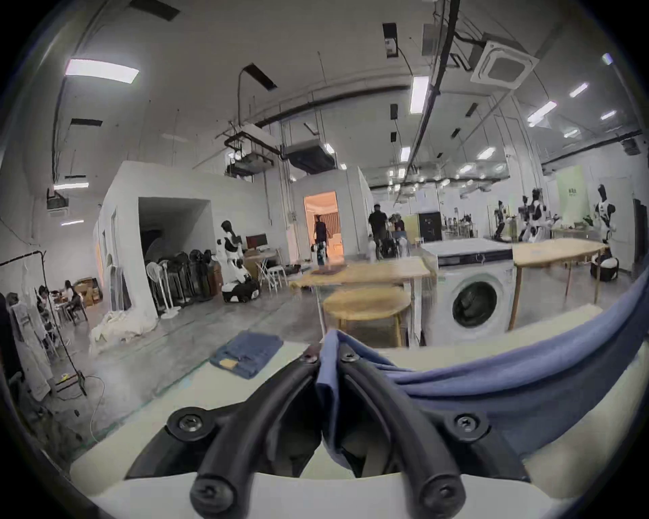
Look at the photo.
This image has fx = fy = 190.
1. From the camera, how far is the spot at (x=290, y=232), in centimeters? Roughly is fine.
602
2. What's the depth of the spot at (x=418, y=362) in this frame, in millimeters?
553
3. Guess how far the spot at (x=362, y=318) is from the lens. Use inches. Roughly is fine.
51
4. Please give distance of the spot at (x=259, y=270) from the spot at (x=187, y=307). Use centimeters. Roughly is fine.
182
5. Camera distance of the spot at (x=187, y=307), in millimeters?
3210
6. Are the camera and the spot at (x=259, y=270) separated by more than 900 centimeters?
No.
